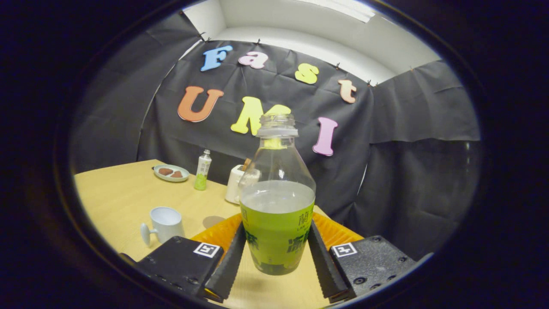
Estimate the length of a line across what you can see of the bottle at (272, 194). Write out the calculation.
Actual size ≈ 5.4 cm
Edge pixels: (239, 194), (315, 194)
Size in pixels = 315 - 239 = 76 px
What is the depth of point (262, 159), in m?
0.094
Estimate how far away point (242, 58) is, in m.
0.837
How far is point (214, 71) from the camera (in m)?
0.796
